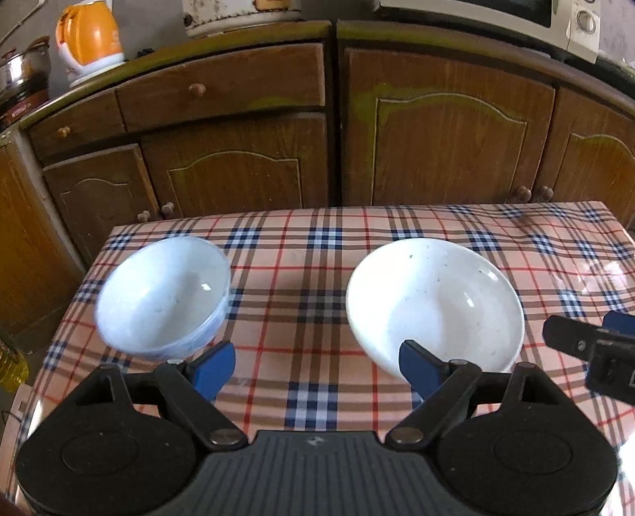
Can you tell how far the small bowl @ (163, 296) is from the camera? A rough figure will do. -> Around 28 centimetres.
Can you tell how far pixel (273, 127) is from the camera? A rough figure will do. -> Around 49 centimetres.
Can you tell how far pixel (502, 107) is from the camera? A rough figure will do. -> Around 40 centimetres.
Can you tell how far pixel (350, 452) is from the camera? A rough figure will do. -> Around 5 centimetres.
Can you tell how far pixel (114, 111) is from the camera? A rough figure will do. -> Around 44 centimetres.
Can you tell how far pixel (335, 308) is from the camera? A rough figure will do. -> Around 29 centimetres.
